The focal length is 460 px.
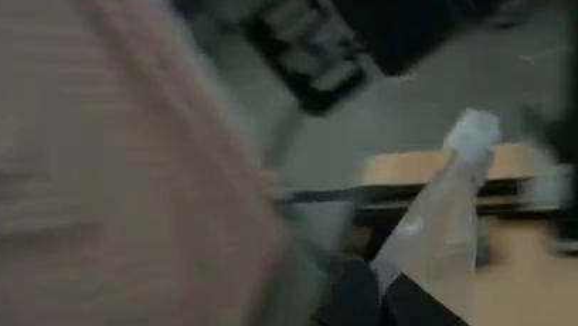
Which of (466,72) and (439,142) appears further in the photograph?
(466,72)

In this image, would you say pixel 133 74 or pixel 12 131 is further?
pixel 133 74

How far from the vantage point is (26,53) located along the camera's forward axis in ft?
3.22

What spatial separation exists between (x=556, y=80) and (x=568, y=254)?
171.5cm

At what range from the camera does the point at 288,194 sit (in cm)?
214.4

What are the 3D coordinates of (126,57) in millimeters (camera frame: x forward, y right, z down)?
(1193, -395, -256)

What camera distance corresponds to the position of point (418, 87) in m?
2.42

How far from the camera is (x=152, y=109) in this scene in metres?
1.24

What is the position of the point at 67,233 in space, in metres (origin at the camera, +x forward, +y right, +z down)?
(1.007, -0.467, 0.151)

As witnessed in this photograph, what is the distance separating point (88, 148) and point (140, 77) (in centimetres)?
24.6

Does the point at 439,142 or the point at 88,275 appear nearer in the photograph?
the point at 88,275

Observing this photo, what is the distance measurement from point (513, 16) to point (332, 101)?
280.3 centimetres

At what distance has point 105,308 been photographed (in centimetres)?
105.8

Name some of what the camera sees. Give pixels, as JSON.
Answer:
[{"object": "clear bag", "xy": [394, 271]}]

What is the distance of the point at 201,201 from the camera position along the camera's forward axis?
1.37m

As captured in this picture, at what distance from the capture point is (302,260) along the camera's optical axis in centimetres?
170.8

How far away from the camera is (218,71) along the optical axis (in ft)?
12.21
